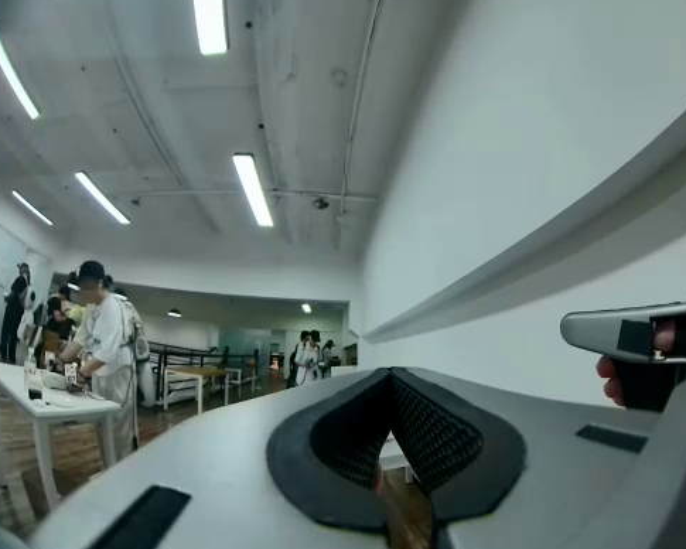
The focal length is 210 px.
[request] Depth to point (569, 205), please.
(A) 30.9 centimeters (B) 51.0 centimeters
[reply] (A)
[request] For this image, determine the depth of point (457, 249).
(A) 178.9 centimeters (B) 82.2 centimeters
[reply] (B)
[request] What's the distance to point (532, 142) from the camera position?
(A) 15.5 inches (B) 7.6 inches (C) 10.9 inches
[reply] (A)
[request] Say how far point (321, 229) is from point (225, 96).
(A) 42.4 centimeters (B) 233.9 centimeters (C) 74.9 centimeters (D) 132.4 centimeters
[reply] (B)
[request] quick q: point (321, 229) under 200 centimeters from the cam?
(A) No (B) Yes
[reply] (A)
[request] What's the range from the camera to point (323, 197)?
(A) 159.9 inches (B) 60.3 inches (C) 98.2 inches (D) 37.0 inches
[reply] (C)
